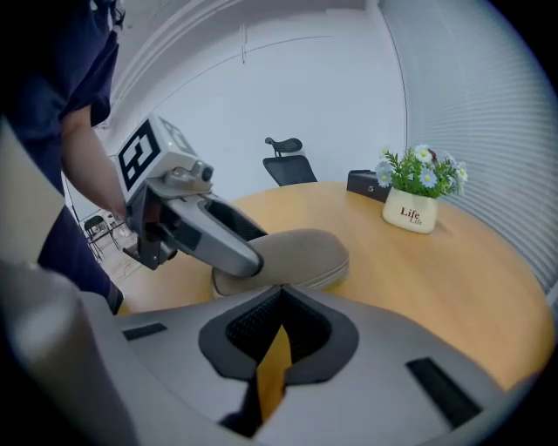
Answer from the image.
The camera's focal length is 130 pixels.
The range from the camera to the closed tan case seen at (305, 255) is 12.4cm.
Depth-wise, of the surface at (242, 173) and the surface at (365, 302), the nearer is the surface at (365, 302).
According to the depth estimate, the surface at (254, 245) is 13.2cm from the camera.
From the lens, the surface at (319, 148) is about 109.4cm away.
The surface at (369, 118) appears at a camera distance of 83.0cm.
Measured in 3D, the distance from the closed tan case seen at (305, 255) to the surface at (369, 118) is 136.7cm.
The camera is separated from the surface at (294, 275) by 11.3cm.
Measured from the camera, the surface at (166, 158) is 8.2cm away.
